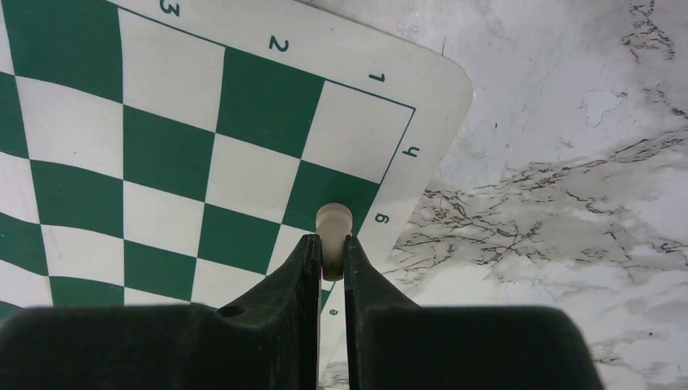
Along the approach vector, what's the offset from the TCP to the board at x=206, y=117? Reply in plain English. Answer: Ignoring sideways offset, the board at x=206, y=117 is ahead of the fingertips along the tool axis by 1.4 inches.
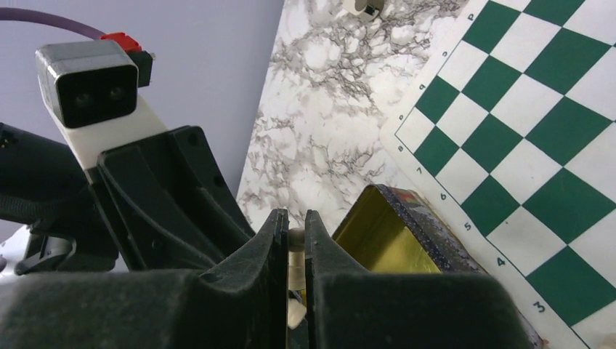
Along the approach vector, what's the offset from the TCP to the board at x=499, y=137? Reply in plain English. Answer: Ignoring sideways offset, the board at x=499, y=137 is ahead of the fingertips along the tool axis by 4.2 inches.
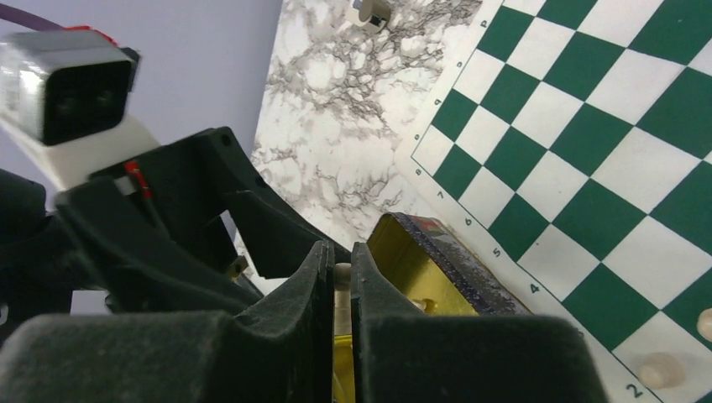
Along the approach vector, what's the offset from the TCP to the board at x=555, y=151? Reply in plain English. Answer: Ignoring sideways offset, the board at x=555, y=151 is ahead of the fingertips along the tool axis by 4.2 inches.
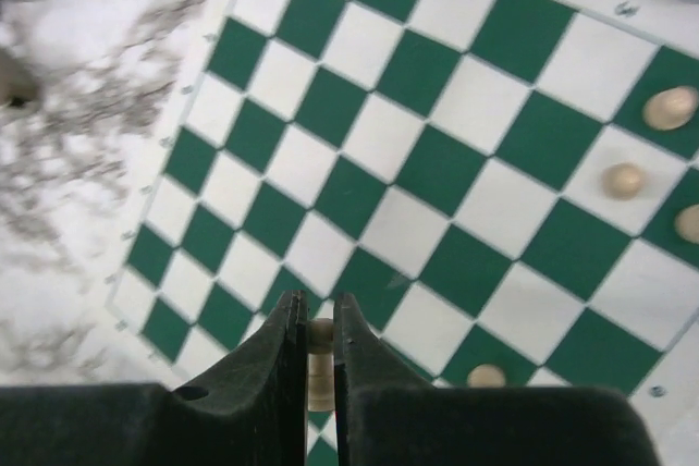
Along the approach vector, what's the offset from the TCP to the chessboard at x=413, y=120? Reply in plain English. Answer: Ignoring sideways offset, the chessboard at x=413, y=120 is ahead of the fingertips along the tool axis by 4.9 inches.
